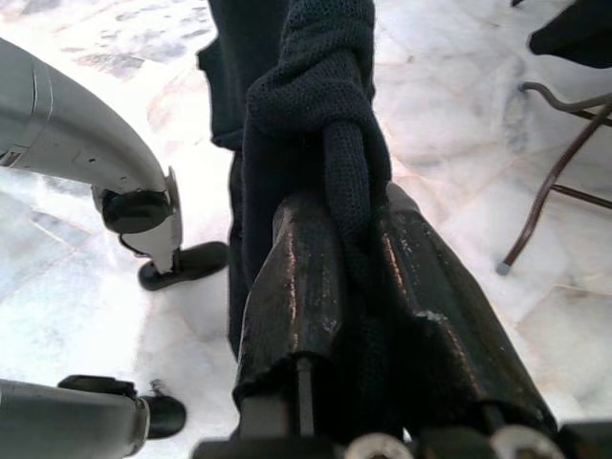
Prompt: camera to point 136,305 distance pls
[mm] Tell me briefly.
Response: Point 136,305 appears at a camera distance of 735 mm.

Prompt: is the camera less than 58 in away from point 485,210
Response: yes

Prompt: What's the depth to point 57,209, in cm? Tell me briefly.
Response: The estimated depth of point 57,209 from the camera is 78.2 cm.

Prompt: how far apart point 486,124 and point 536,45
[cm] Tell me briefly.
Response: The estimated distance from point 536,45 to point 486,124 is 48.5 cm.

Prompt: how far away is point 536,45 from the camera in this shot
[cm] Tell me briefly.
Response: Point 536,45 sits 54.6 cm from the camera.

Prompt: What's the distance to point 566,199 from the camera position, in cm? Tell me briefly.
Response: The camera sees point 566,199 at a depth of 94.9 cm.

